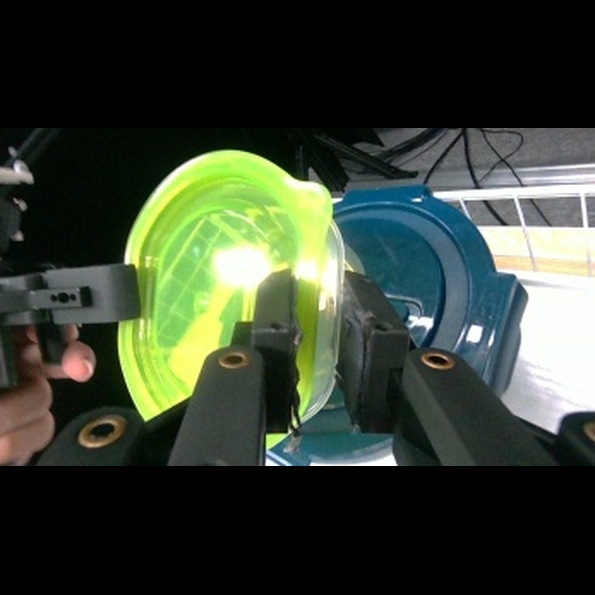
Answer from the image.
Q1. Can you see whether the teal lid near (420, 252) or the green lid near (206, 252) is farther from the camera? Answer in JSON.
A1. {"value": "teal lid"}

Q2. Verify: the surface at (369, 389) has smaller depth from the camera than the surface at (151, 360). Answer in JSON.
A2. {"value": true}

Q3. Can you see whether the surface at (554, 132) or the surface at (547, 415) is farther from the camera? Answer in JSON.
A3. {"value": "surface at (554, 132)"}

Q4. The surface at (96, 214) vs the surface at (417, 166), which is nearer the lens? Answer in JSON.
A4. {"value": "surface at (96, 214)"}

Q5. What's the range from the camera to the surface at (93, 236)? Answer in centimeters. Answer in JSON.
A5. {"value_cm": 105.5}

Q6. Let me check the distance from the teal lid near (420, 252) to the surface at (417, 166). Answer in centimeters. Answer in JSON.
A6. {"value_cm": 150.6}

